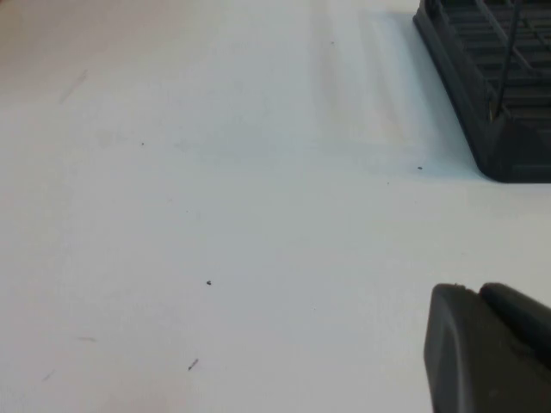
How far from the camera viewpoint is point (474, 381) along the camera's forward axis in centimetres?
7.3

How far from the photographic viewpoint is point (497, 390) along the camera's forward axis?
2.78 inches

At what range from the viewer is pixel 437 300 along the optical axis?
4.28 inches

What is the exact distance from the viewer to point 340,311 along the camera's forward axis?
0.843ft

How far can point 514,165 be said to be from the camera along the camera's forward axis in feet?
1.06

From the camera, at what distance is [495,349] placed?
84 mm

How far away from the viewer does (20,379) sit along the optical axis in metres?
0.24

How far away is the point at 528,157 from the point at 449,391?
285mm

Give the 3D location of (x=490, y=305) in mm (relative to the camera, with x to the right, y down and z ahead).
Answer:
(41, 18, 102)

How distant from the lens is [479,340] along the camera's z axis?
86 mm

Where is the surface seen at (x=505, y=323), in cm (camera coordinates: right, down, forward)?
(4.1, 2.0, 9.5)

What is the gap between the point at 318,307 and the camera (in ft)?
0.85

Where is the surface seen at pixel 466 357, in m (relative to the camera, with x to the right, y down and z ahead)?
(0.029, 0.022, 0.080)
